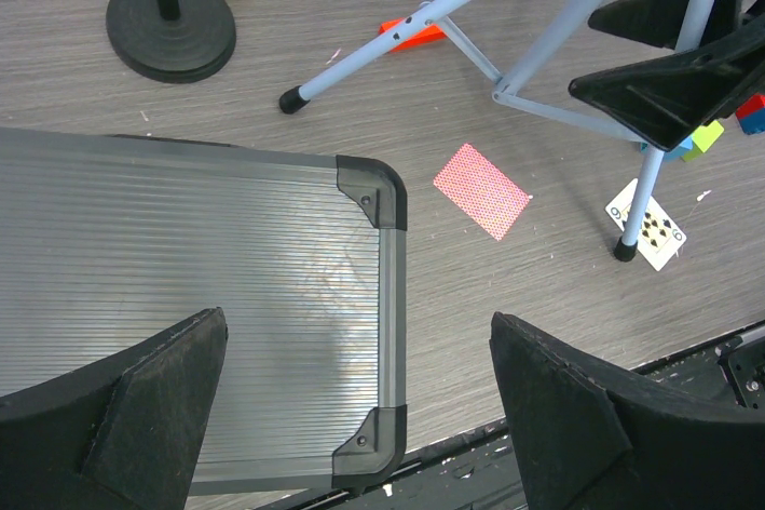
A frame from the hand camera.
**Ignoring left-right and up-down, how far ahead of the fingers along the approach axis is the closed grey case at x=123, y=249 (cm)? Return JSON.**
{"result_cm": 9.3}

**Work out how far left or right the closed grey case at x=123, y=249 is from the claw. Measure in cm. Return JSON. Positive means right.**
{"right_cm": -13.4}

